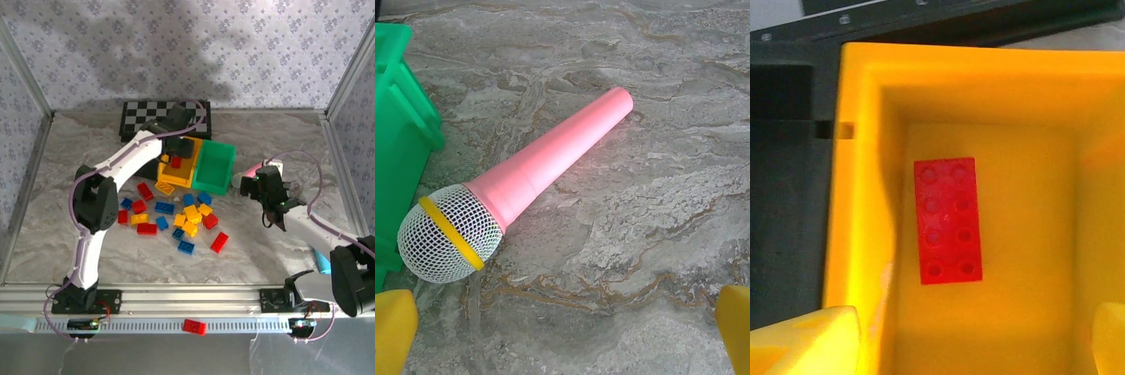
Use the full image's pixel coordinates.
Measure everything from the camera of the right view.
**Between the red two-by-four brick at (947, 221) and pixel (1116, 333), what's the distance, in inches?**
4.3 in

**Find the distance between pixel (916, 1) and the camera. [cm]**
18.1 cm

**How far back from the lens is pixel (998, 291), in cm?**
19.8 cm

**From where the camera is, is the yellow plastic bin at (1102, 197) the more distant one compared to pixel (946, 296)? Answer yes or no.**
no

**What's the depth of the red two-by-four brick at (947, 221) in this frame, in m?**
0.178 m

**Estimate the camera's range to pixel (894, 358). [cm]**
19.5 cm

